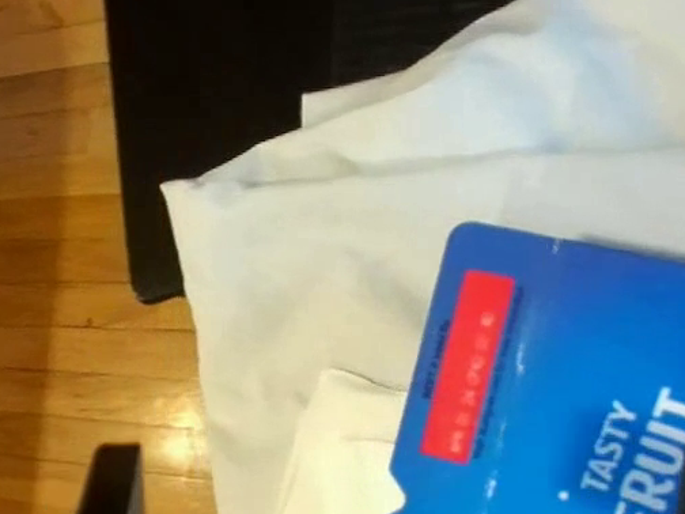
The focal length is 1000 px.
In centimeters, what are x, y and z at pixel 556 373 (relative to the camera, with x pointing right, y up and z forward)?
(5.7, -3.2, 27.4)

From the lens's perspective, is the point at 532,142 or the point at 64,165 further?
the point at 64,165

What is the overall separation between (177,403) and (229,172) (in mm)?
967

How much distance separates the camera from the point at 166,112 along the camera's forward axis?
2.618 ft

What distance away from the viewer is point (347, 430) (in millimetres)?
341

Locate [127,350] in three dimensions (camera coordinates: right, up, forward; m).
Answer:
(-0.299, -0.129, 1.357)

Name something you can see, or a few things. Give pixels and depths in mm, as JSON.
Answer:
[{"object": "box", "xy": [576, 332], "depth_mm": 276}]

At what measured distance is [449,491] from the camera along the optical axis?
0.275 metres

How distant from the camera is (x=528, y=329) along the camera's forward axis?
0.912ft

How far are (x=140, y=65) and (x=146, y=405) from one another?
0.633 metres

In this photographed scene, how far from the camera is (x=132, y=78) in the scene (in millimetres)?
820

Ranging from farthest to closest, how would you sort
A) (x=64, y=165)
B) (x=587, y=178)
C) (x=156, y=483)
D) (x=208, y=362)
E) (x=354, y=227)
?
(x=64, y=165)
(x=156, y=483)
(x=208, y=362)
(x=354, y=227)
(x=587, y=178)

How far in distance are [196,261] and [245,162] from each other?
0.139 feet

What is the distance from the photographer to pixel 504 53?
34.2cm

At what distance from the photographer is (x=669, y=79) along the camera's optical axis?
333 millimetres

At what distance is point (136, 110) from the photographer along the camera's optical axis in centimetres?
81.3

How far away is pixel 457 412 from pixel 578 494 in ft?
0.124

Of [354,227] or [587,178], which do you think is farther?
[354,227]
